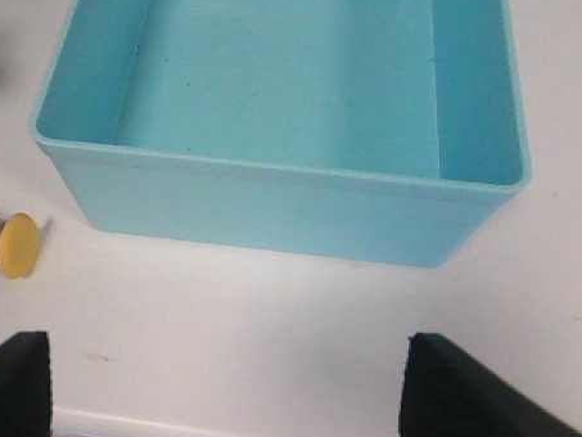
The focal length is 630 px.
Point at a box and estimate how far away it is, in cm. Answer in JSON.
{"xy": [284, 91], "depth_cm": 45.0}
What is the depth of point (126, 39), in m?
0.446
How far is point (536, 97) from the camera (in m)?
0.453
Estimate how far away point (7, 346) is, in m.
0.106
